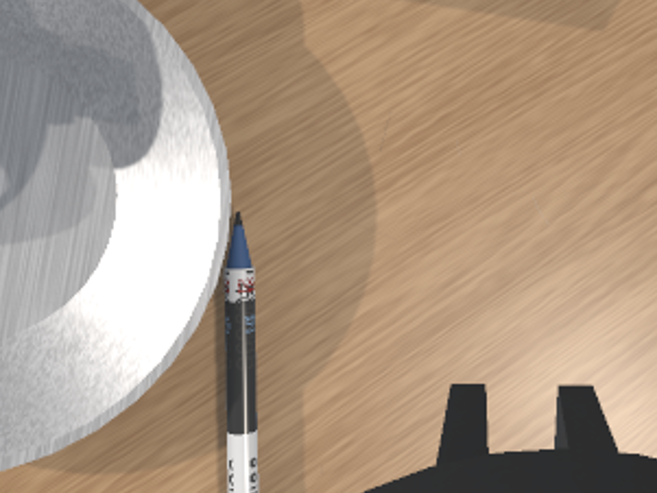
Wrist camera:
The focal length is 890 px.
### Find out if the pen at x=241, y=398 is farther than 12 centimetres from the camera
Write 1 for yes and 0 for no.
1

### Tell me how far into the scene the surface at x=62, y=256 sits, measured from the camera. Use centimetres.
Approx. 28 centimetres.

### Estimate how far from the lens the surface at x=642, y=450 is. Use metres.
Approx. 0.31 metres.

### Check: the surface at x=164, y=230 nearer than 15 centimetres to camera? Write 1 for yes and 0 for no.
0

